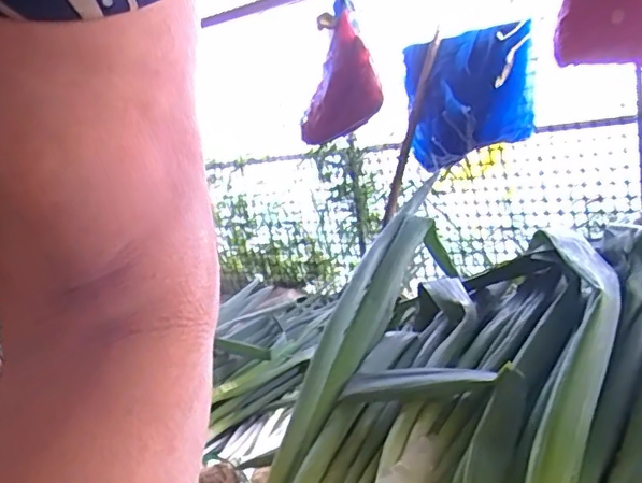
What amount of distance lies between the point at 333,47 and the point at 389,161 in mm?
377

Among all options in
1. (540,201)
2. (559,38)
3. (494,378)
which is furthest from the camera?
(540,201)

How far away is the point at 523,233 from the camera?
168.3 centimetres

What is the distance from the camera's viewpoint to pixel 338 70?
5.914 ft

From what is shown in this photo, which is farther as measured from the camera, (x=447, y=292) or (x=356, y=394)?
(x=447, y=292)

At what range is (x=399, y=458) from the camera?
41.4 centimetres

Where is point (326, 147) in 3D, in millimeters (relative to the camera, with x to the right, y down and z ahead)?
(17, -301, 1956)

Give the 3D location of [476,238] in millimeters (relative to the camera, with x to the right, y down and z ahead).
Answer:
(466, -10, 1815)

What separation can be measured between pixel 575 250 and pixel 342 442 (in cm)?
25.2

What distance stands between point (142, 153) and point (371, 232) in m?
1.779

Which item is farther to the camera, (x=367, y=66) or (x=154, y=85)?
(x=367, y=66)

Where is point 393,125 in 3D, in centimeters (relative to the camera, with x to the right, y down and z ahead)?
(21.4, -34.4, 180.1)

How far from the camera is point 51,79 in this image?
0.176 metres

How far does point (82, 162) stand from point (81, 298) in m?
0.049

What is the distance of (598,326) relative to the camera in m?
0.411

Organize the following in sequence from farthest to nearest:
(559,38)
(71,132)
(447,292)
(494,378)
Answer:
(559,38) → (447,292) → (494,378) → (71,132)

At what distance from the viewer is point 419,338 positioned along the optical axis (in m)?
0.616

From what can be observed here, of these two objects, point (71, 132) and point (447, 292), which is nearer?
point (71, 132)

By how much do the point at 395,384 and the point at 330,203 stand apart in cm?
156.2

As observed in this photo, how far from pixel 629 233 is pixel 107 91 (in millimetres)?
486

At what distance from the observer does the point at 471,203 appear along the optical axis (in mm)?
1771

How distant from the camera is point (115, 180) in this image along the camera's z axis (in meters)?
0.198

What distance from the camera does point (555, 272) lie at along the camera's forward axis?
624 mm
